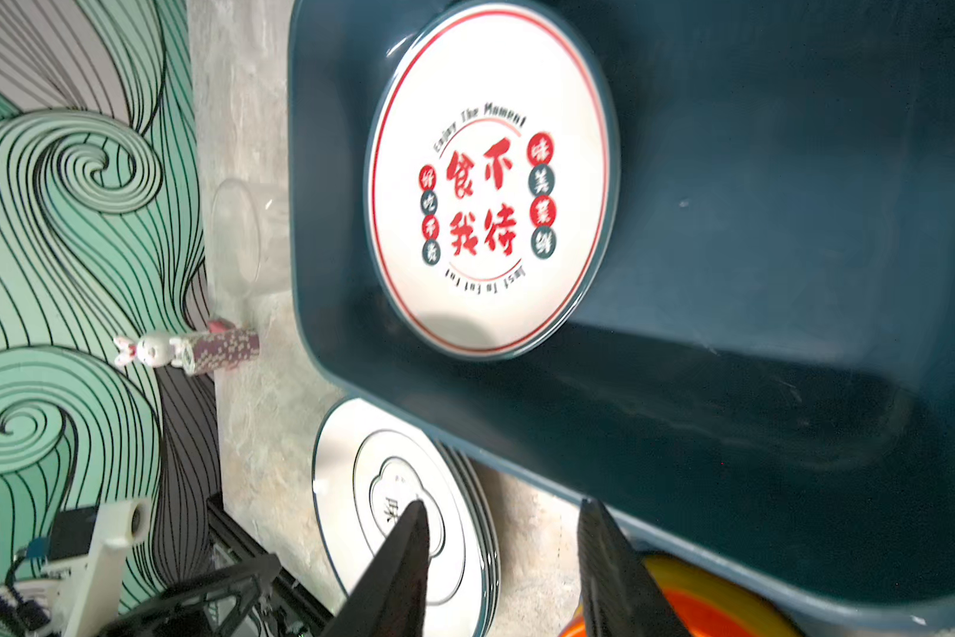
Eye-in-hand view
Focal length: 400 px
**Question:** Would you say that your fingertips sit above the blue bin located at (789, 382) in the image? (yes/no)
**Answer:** no

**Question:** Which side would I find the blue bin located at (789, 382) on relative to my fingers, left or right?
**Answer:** right

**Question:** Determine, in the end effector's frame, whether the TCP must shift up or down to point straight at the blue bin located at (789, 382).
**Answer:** down

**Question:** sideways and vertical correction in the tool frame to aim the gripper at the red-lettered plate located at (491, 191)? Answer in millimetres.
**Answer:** 3 millimetres to the left; 32 millimetres up

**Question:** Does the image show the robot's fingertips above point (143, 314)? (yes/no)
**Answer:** no

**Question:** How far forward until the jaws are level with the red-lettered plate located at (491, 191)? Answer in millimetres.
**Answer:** 179 millimetres

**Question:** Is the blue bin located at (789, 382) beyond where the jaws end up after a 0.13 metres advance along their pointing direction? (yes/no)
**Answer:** no

